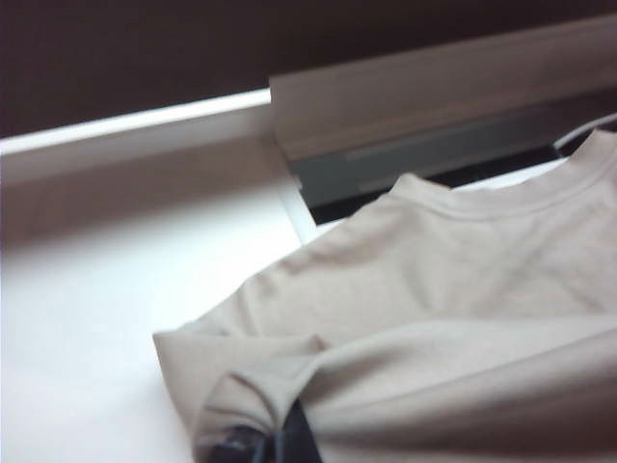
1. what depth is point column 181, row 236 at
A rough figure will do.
I'd say 29 cm.
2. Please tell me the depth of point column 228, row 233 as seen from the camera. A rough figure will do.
Roughly 29 cm.
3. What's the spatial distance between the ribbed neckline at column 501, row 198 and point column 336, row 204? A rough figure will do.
The distance is about 12 cm.
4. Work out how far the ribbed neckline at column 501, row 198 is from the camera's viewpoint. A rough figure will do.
Around 31 cm.
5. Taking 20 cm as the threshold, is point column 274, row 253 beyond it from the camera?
Yes
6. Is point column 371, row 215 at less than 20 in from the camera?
Yes
